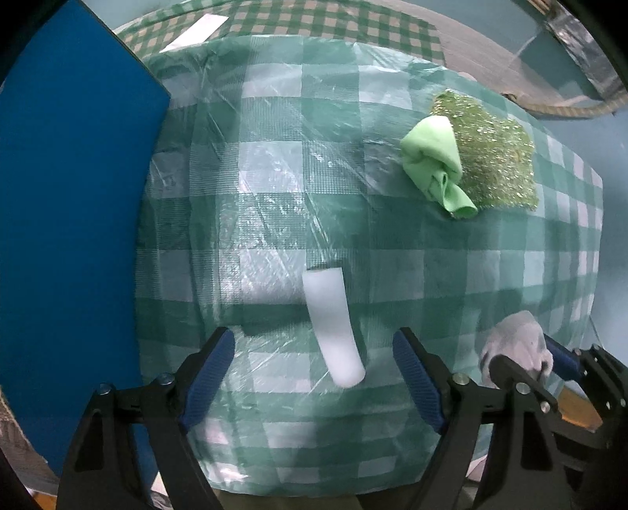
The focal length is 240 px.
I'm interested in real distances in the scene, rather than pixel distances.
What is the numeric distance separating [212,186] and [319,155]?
60mm

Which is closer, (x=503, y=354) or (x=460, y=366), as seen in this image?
(x=503, y=354)

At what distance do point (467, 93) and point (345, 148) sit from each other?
0.119m

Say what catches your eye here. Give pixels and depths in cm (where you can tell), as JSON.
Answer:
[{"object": "blue board", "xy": [71, 220]}, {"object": "grey cloth", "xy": [518, 345]}, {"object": "white foam cylinder", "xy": [334, 326], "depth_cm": 12.2}]

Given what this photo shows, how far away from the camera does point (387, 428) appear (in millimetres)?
147

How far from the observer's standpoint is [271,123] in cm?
11.6

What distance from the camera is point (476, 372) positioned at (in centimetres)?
14.7

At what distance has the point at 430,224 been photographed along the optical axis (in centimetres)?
12.9

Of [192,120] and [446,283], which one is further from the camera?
[446,283]

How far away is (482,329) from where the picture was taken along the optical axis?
5.58 inches

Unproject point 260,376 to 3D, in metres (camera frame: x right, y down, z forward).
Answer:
(-0.032, 0.069, 0.134)

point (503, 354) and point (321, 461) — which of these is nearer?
point (503, 354)

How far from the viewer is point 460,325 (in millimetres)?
139

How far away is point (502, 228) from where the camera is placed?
0.133m

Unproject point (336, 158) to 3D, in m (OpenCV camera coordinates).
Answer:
(0.013, -0.057, 0.121)

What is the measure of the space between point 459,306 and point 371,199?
3.64 inches

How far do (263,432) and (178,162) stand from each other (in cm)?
18.6

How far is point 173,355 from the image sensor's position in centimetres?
12.9
